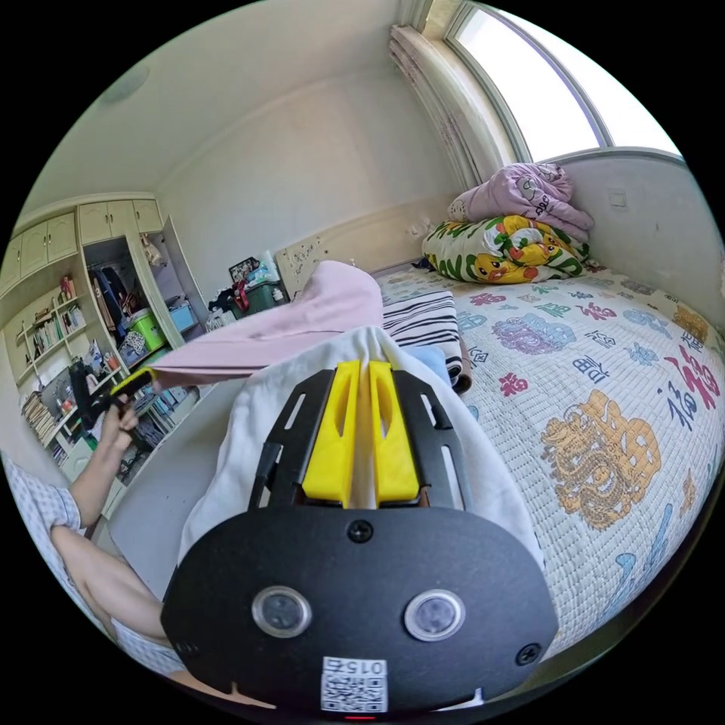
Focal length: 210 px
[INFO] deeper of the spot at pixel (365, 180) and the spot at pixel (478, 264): the spot at pixel (365, 180)
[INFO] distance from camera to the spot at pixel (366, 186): 1.9 m
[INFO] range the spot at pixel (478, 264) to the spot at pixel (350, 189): 2.0 m
